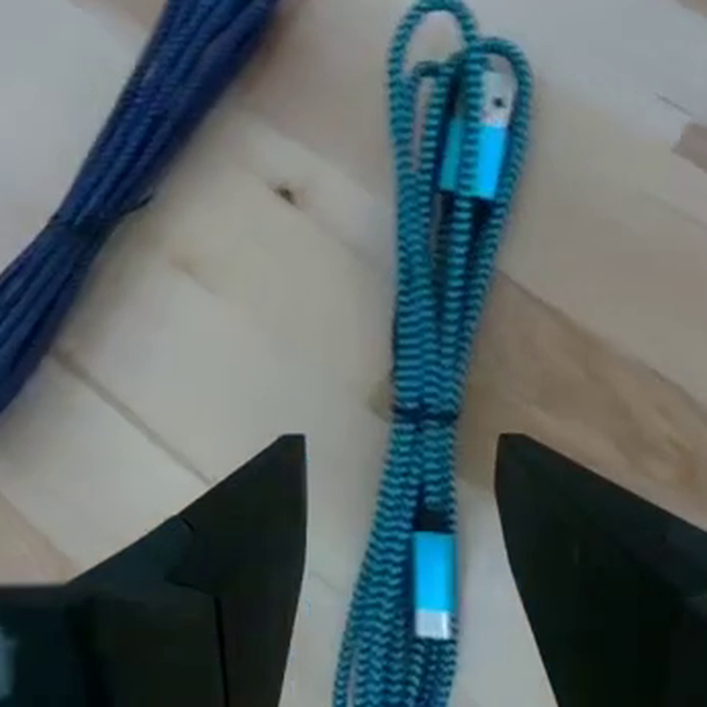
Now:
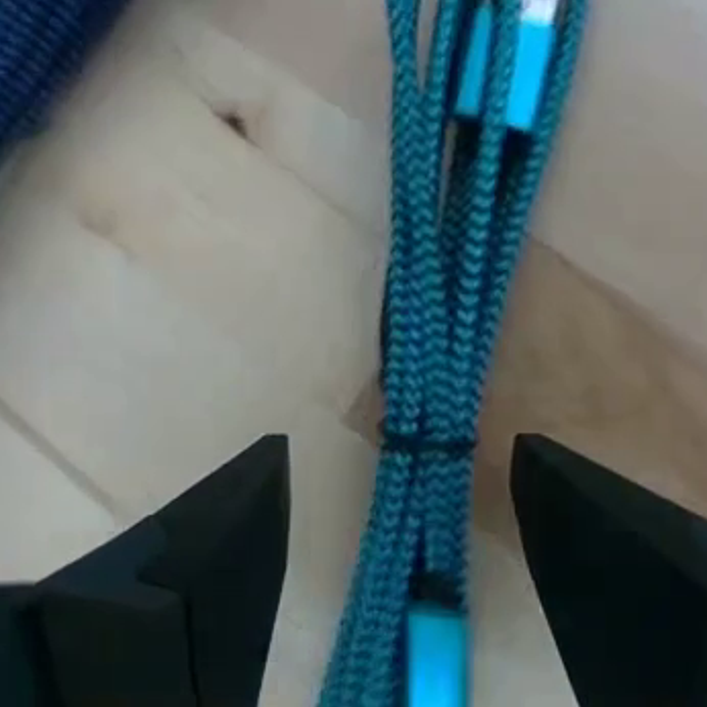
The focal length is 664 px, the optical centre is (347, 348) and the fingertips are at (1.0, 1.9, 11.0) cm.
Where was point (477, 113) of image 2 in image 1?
[454, 189]
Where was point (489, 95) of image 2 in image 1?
[460, 176]
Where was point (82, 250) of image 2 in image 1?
[176, 287]
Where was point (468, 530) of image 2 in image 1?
[453, 476]
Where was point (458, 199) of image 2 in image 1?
[443, 247]
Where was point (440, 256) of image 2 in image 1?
[431, 287]
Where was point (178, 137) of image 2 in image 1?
[244, 206]
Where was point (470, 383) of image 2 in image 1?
[454, 374]
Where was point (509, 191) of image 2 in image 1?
[479, 241]
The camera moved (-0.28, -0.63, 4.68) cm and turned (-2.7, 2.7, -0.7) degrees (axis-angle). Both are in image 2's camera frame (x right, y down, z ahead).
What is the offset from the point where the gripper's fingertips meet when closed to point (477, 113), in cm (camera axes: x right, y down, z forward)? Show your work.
Match in image 1: (454, 189)
Lens distortion: small
Without the rotation = (454, 189) rotated by (2.7, -2.7, 0.7) degrees = (425, 158)
Disparity in x = 425 − 477 = -52 px
Pixels from centre = 425 − 347 = 78 px
Depth = (focal length × move right − pixels from centre × move ahead) ÷ disparity = (664 × (-0.28) − 78 × 4.68) ÷ (-52) = (-185.92 − 365.04) ÷ (-52) = -550.96 ÷ (-52) = 10.6 cm
Right of the camera = (x − centre x) × depth ÷ focal length = (477 − 347) × 10.6 ÷ 664 = 2.1 cm
Down from the camera = (y − centre y) × depth ÷ focal length = (113 − 348) × 10.6 ÷ 664 = -3.8 cm
Offset = (right, down, depth) − fingertips = (2.1, -3.8, 10.6) − (1.0, 1.9, 11.0) = (1.1, -5.7, -0.4) cm
Would the fingertips close on that exact spot? no
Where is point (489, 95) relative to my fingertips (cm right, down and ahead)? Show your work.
Match in image 1: (460, 176)
Lens distortion: small
Without the rotation = (460, 176) rotated by (2.7, -2.7, 0.7) degrees = (432, 145)
Disparity in x = 432 − 489 = -57 px
Pixels from centre = 432 − 347 = 85 px
Depth = (focal length × move right − pixels from centre × move ahead) ÷ disparity = (664 × (-0.28) − 85 × 4.68) ÷ (-57) = (-185.92 − 397.8) ÷ (-57) = -583.72 ÷ (-57) = 10.2 cm
Right of the camera = (x − centre x) × depth ÷ focal length = (489 − 347) × 10.2 ÷ 664 = 2.2 cm
Down from the camera = (y − centre y) × depth ÷ focal length = (95 − 348) × 10.2 ÷ 664 = -3.9 cm
Offset = (right, down, depth) − fingertips = (2.2, -3.9, 10.2) − (1.0, 1.9, 11.0) = (1.2, -5.8, -0.8) cm
Would the fingertips close on that exact spot? no
